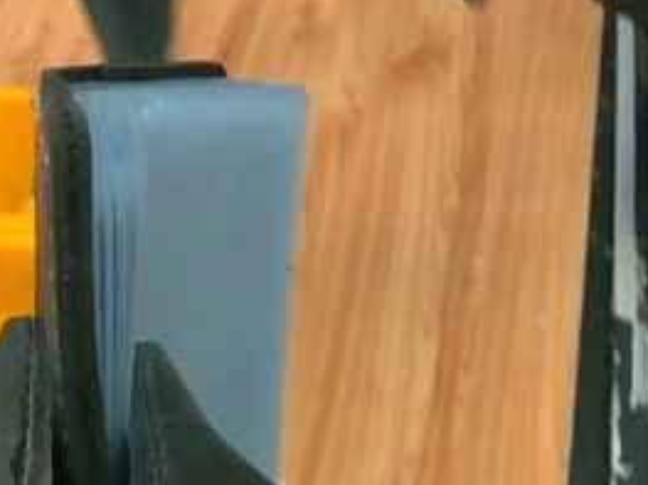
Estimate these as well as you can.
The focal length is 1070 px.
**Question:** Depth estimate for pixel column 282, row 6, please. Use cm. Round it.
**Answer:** Roughly 81 centimetres.

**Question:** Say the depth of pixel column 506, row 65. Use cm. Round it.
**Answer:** Roughly 73 centimetres.

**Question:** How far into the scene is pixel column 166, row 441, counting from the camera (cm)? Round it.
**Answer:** Roughly 10 centimetres.

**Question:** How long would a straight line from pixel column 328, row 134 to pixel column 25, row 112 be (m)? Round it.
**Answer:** Roughly 0.21 metres.

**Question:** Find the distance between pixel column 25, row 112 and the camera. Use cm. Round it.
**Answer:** Roughly 71 centimetres.

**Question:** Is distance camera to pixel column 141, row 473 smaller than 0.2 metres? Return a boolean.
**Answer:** True

